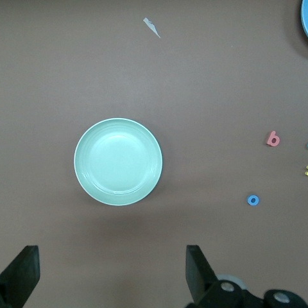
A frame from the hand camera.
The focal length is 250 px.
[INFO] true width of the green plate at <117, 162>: 20 cm
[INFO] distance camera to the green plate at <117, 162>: 58 cm
